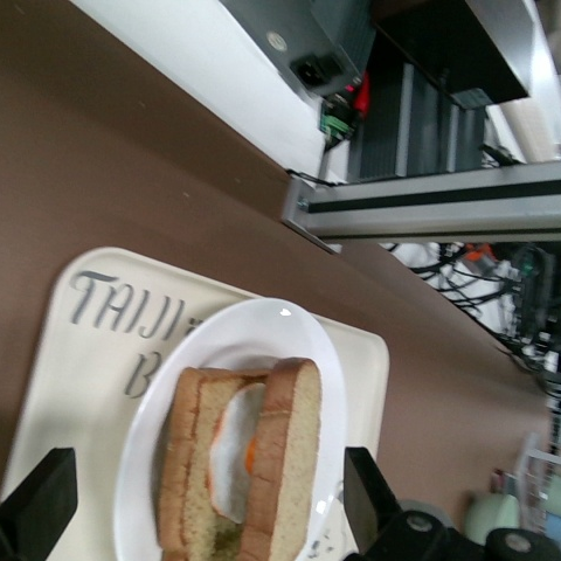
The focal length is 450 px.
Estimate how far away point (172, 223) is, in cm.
30.0
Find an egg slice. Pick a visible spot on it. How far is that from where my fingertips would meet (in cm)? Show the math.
Where the fingertips would meet: at (211, 457), depth ≈ 16.4 cm
Egg slice: at (229, 478), depth ≈ 29.2 cm
Ahead = object depth - fingertip depth = 29.2 - 16.4 = 12.8 cm
Right of the fingertips ≈ 0.4 cm
Down from the fingertips ≈ 6.3 cm
Straight-line distance = √(ahead² + right² + down²) = √(12.8² + 0.4² + 6.3²) = 14.3 cm
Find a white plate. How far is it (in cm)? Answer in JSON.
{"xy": [253, 333], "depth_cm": 33.9}
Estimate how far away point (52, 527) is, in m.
0.131
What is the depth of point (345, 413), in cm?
41.8
